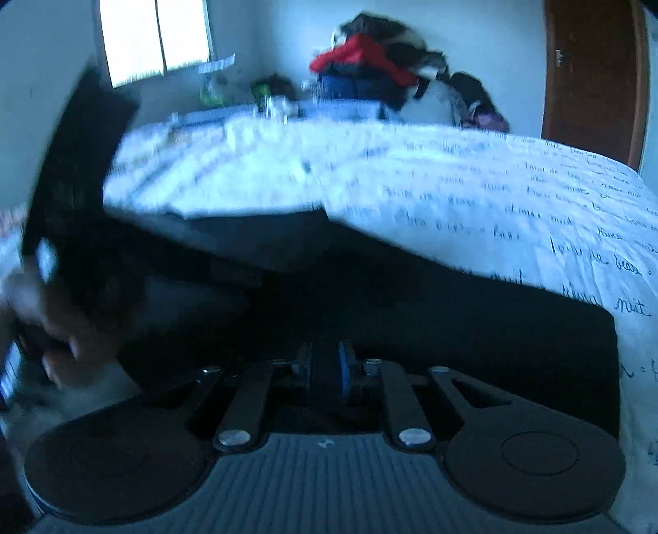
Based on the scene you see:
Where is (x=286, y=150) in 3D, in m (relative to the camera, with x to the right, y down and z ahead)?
(-0.087, -0.277, 0.617)

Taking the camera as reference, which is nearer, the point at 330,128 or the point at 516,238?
the point at 516,238

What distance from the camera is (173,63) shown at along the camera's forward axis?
199.6 cm

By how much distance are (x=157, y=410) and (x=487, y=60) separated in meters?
2.69

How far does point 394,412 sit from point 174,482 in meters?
0.05

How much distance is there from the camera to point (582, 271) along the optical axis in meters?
0.22

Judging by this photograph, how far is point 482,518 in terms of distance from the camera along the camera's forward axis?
0.03 m

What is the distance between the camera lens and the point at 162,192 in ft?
1.75

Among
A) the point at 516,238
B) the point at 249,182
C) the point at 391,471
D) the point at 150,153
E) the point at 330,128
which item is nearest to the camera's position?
the point at 391,471

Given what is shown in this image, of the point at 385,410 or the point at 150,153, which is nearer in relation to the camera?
the point at 385,410

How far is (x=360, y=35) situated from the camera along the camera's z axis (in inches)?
61.76

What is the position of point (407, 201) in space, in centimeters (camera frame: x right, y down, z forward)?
(9.9, -9.4, 35.9)

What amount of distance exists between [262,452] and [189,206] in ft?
1.55

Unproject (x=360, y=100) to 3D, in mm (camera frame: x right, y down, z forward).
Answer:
(216, -1140, 1721)

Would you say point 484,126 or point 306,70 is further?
point 306,70

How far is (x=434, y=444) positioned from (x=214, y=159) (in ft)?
2.38

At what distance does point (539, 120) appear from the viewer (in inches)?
68.69

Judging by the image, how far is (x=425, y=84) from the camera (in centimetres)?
178.6

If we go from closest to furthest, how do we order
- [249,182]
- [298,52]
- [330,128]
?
[249,182] < [330,128] < [298,52]

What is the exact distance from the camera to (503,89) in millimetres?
1761

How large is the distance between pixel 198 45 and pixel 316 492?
3.28 meters

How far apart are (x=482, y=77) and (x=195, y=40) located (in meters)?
2.56

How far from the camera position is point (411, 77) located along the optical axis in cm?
175.6
